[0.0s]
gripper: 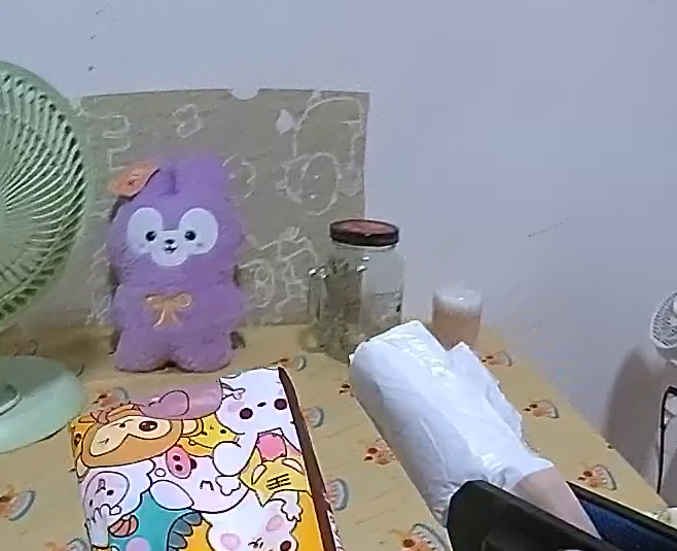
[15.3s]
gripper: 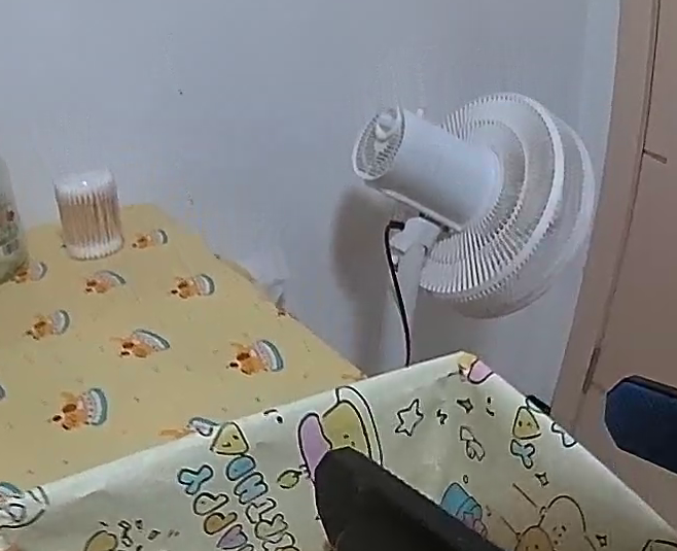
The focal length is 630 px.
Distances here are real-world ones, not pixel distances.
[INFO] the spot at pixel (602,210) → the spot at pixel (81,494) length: 121 cm
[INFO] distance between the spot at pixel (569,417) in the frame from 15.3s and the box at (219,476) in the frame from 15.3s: 134 cm
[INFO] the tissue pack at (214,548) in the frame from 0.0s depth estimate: 10 cm
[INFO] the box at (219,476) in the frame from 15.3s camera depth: 20 cm
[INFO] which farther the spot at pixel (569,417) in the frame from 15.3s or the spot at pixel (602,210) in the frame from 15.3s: the spot at pixel (569,417) in the frame from 15.3s
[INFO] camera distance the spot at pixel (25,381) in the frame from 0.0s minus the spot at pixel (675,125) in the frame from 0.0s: -30 cm
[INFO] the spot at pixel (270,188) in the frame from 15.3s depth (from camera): 81 cm
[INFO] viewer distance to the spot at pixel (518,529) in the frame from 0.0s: 12 cm
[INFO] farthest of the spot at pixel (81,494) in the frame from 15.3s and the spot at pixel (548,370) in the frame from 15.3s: the spot at pixel (548,370) in the frame from 15.3s
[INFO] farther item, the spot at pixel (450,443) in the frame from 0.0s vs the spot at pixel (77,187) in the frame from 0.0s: the spot at pixel (77,187) in the frame from 0.0s
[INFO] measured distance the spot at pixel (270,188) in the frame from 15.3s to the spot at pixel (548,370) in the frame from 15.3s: 88 cm
